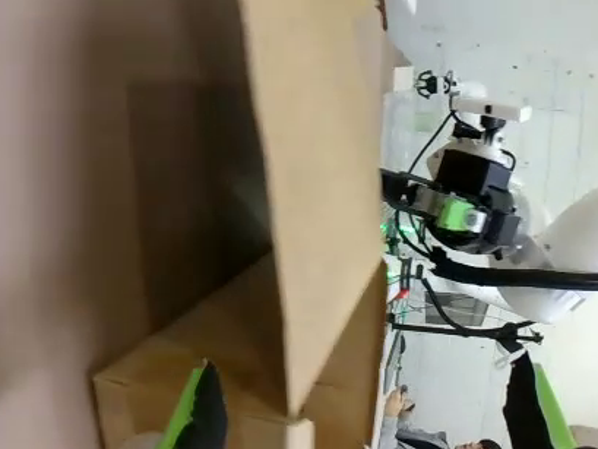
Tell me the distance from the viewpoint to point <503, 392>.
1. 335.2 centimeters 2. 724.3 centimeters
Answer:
1
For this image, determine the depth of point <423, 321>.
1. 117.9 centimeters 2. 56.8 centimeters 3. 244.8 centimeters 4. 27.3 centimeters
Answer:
3
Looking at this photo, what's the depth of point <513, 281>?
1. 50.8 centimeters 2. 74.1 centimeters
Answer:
1
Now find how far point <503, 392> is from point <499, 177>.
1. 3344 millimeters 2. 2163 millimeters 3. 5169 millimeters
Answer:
1
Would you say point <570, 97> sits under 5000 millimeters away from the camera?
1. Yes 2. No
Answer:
1
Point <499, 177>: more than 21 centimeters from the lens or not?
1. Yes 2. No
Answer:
1
